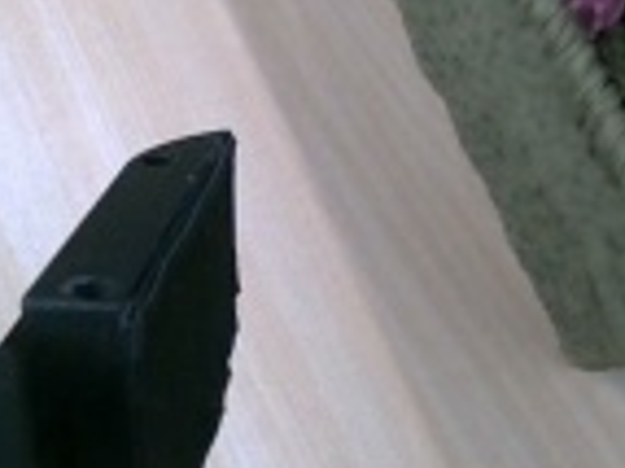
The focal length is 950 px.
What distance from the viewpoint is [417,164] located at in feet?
0.83

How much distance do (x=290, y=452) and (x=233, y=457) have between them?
0.01 meters

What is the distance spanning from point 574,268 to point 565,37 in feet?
0.23

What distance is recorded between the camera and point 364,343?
25.0cm

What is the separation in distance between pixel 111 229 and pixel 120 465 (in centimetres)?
1.9

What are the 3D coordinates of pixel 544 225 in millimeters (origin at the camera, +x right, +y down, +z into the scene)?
(49, -2, 200)

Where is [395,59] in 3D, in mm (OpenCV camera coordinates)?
(23, -48, 258)

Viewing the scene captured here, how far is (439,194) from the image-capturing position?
251 mm

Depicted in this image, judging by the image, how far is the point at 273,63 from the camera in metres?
0.26

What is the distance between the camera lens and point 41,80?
27.3 cm

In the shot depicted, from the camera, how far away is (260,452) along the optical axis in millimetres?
251

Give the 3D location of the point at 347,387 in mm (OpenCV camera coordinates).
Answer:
(10, 39, 249)

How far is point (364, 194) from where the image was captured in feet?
0.83

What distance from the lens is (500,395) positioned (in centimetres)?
24.3

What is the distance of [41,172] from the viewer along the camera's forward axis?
270 mm

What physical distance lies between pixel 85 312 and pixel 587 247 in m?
0.12
